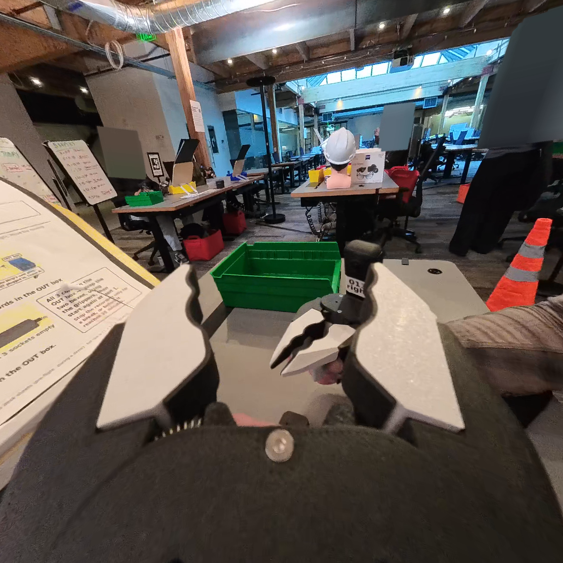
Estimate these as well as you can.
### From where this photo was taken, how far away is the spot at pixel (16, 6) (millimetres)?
3285 millimetres

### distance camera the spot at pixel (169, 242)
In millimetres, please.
2732 millimetres

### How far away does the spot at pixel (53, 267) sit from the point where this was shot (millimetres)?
277 millimetres

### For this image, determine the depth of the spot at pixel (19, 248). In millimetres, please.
266 millimetres

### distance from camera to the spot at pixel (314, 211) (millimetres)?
4387 millimetres

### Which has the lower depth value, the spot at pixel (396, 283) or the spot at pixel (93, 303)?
the spot at pixel (396, 283)

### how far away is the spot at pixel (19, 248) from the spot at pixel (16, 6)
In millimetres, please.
5905 millimetres

